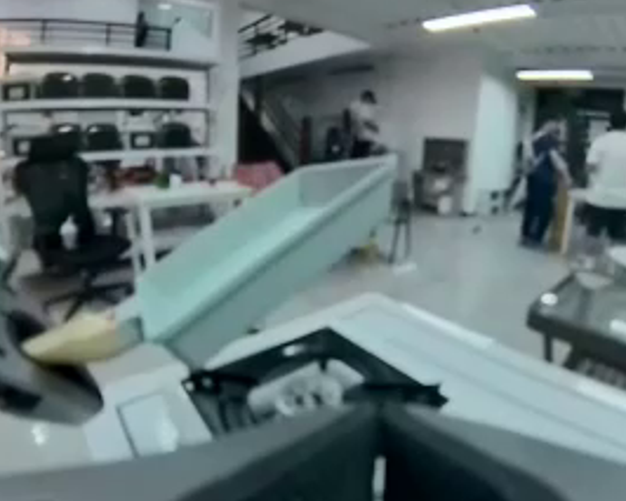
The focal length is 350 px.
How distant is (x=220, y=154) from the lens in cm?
377.4

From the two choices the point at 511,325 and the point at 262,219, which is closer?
the point at 262,219

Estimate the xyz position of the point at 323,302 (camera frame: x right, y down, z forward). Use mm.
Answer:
(74, 383, 2608)

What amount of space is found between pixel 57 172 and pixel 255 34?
6646mm

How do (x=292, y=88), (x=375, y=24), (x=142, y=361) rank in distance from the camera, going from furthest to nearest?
(x=292, y=88) → (x=375, y=24) → (x=142, y=361)

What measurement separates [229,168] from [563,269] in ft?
12.094

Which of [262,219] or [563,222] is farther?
[563,222]

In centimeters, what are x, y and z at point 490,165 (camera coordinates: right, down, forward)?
(301.3, -146.3, 542.8)

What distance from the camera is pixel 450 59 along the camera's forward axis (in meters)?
5.088

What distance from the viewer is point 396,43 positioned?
15.517 feet

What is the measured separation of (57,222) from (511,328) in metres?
3.108

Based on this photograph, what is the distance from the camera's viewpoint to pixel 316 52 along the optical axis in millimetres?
5788

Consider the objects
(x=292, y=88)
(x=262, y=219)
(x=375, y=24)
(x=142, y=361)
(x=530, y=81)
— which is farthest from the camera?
(x=292, y=88)

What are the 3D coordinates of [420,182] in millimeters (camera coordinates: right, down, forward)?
(1883, -1220, 5980)

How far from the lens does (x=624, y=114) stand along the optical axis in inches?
95.62

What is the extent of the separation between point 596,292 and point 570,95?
6.425 meters

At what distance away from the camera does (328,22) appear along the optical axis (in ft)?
13.855

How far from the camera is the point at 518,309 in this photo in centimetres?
237.9

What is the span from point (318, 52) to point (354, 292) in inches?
191.84

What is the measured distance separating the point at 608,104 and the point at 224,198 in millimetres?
6741

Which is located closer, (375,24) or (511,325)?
(511,325)

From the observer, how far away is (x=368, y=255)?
359.7 cm

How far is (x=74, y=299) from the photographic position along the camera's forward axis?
2.296 meters
